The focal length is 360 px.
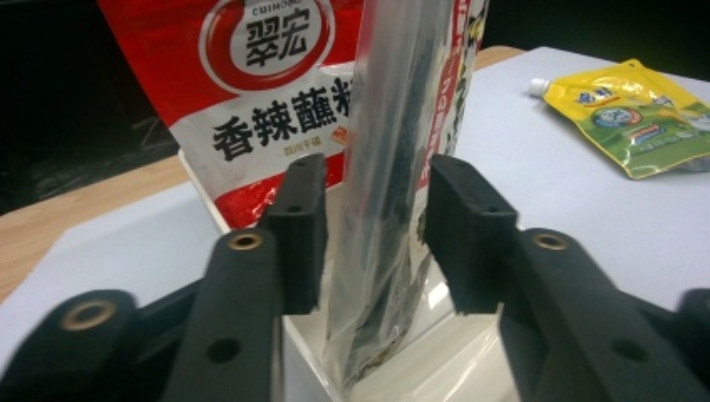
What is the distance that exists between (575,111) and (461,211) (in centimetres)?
39.1

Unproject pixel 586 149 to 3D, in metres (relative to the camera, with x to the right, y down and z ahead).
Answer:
(0.234, -0.052, 0.364)

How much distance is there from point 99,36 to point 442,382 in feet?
6.042

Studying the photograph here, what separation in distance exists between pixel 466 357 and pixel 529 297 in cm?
15.9

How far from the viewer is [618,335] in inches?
2.07

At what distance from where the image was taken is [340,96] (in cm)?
24.8

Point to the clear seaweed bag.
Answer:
[394,168]

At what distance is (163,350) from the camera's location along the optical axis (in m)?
0.063

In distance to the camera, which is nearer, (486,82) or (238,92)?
(238,92)

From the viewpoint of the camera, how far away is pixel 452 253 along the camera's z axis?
0.303 ft

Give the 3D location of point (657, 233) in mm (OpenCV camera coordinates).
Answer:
(228, 24, 272)

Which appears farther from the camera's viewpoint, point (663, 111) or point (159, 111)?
point (663, 111)

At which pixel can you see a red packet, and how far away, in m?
[252, 101], 0.222 m

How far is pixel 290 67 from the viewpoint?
0.228 m

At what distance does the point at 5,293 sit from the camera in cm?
27.3

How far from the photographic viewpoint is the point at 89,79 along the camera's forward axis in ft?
4.975

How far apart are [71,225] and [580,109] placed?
529 mm

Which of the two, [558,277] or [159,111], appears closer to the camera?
[558,277]

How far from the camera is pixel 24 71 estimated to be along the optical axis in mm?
1423
